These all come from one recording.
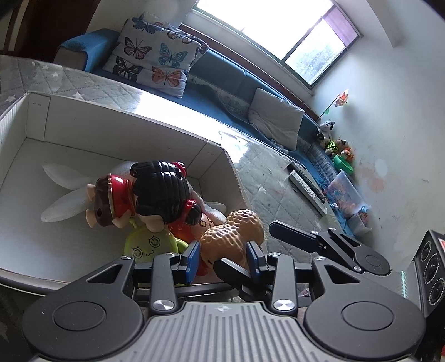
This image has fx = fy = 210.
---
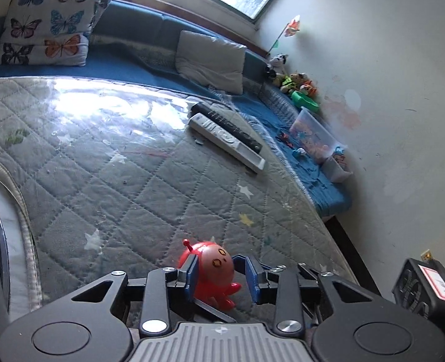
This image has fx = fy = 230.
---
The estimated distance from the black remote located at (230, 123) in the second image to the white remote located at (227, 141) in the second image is 7.2 centimetres.
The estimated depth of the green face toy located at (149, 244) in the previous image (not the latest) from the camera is 15.0 centimetres.
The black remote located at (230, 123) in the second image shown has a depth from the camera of 46.0 centimetres.
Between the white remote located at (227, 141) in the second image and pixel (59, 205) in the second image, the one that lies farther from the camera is the white remote located at (227, 141) in the second image.
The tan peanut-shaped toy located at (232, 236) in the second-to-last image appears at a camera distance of 15.6 centimetres.
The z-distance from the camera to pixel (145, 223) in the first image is 15.5 centimetres.
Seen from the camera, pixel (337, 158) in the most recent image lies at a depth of 158.5 centimetres.
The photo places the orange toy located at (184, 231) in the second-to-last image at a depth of 18.1 centimetres.
